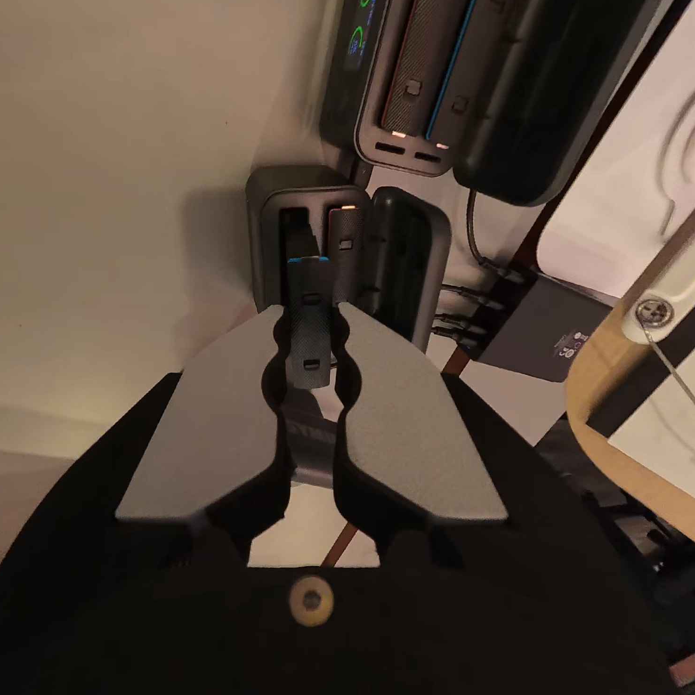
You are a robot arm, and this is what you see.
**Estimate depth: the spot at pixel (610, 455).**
around 7.7 inches

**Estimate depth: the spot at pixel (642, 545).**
around 104.2 inches

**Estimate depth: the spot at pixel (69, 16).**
around 4.9 inches

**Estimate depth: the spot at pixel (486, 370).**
around 12.9 inches

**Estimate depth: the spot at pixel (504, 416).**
around 14.9 inches

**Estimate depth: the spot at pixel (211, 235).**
around 7.4 inches

